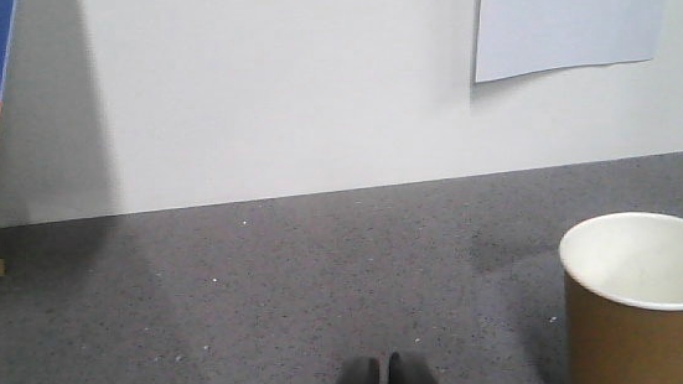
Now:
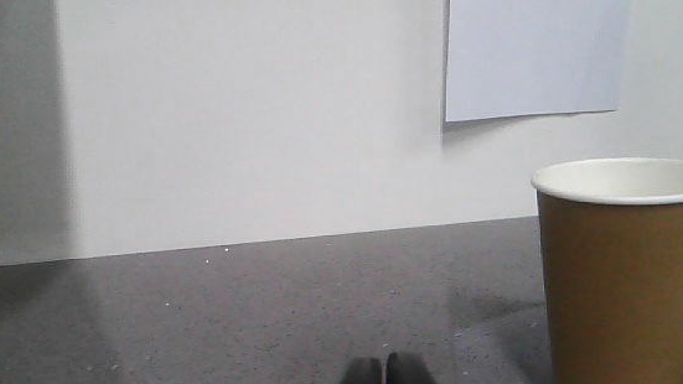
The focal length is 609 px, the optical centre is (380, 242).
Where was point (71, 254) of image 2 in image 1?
[115, 210]
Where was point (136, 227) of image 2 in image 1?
[175, 184]
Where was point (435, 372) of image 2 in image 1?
[464, 377]
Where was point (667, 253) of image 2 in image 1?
[679, 342]
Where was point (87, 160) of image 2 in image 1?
[122, 124]
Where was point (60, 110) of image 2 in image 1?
[91, 78]
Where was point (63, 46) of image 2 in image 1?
[88, 14]
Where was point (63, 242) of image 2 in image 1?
[107, 200]
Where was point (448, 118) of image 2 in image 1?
[477, 78]
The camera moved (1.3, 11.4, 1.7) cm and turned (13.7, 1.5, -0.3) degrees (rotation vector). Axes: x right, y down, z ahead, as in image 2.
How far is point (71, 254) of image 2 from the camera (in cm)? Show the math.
Match in image 1: (115, 210)
Lens distortion: small
Corrected for the turn = (115, 210) rotated by (-13.7, -1.5, 0.3) degrees = (91, 356)
Parallax in y = 356 - 254 = 102 px
Pixels from centre = 356 - 242 = 114 px
Depth = (focal length · move down - pixels from centre · move ahead) / parallax = (609 · 11.4 - 114 · 1.7) / 102 = (6942.6 - 193.8) / 102 = 6748.8 / 102 = 66.2 cm
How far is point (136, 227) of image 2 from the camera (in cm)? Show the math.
Match in image 1: (175, 184)
Lens distortion: small
Corrected for the turn = (175, 184) rotated by (-13.7, -1.5, 0.3) degrees = (156, 329)
Parallax in y = 329 - 227 = 102 px
Pixels from centre = 329 - 242 = 87 px
Depth = (focal length · move down - pixels from centre · move ahead) / parallax = (609 · 11.4 - 87 · 1.7) / 102 = (6942.6 - 147.9) / 102 = 6794.7 / 102 = 66.6 cm
